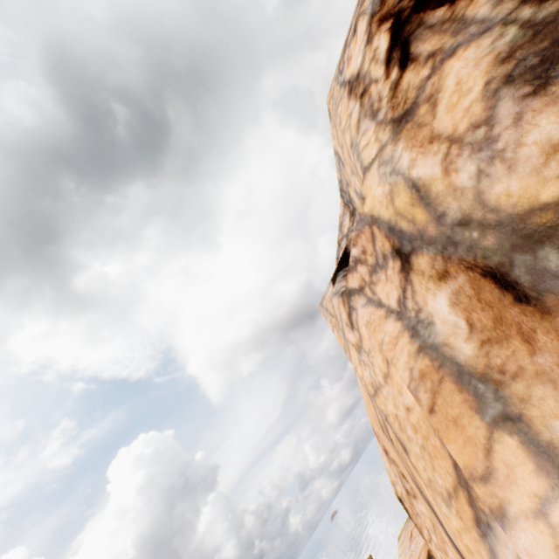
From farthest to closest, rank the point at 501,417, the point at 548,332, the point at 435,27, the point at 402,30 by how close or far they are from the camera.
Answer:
1. the point at 402,30
2. the point at 435,27
3. the point at 501,417
4. the point at 548,332

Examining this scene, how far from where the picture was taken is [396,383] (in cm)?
340

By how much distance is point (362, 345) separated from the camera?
4.29 metres

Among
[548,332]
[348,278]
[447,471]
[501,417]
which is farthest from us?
[348,278]

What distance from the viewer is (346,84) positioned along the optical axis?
14.4 ft

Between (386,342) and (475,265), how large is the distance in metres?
1.47

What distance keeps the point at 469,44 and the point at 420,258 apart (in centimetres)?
171

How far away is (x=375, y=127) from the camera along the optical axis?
315cm

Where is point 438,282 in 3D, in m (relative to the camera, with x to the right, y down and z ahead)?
(1.48, 0.03, 2.59)

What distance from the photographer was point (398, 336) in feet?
10.4

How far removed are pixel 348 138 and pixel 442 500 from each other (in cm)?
463

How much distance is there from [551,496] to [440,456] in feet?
3.94

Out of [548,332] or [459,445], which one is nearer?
[548,332]

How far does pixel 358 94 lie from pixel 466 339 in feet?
10.7

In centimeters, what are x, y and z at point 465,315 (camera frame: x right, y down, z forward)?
(160, 31, 240)

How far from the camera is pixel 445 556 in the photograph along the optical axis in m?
6.01

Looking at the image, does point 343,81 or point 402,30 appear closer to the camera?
point 402,30

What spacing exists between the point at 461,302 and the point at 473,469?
4.21 feet

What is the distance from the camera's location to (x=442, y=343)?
2.63 m

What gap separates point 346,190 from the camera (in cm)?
732

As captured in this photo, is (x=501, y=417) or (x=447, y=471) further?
(x=447, y=471)

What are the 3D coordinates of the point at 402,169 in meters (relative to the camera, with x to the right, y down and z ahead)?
(1.16, -1.03, 2.63)

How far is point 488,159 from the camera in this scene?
184 centimetres
